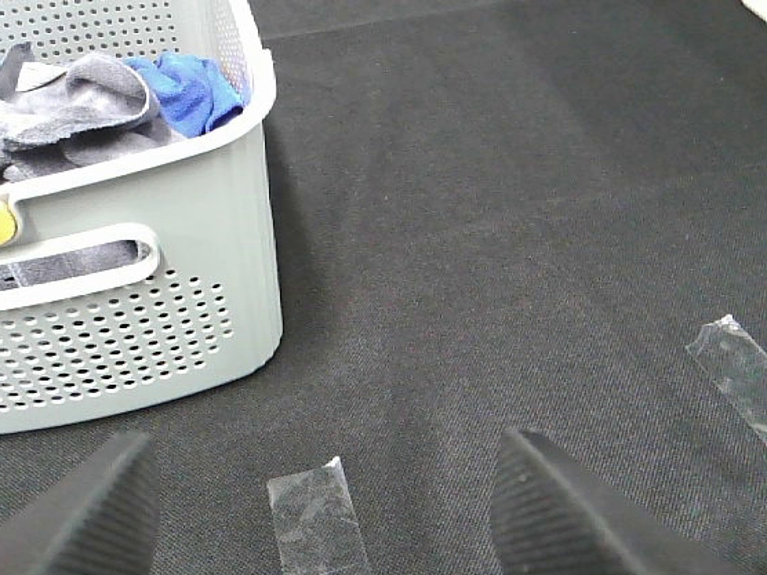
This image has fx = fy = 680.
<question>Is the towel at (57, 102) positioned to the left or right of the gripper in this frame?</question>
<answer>left</answer>
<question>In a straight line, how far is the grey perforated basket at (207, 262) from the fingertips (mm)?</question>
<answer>236</answer>
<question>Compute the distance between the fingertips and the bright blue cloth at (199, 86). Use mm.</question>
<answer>441</answer>
